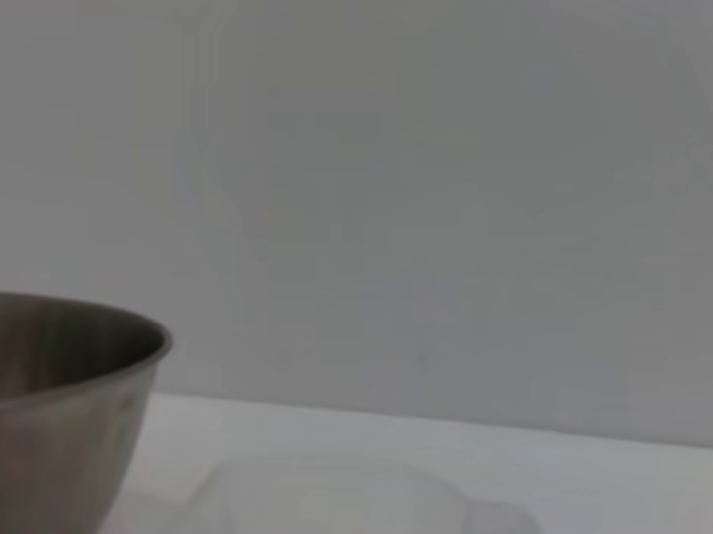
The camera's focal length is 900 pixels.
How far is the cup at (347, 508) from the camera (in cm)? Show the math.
Physical size ≈ 15.2 cm
Edges: (184, 508), (519, 508)
Size in pixels = 519 - 184 = 335 px
Depth = focal length * physical size / size in pixels = 900 * 15.2 / 335 = 40.8 cm
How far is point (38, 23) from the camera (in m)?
0.547
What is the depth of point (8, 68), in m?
0.553
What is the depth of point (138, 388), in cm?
28.2
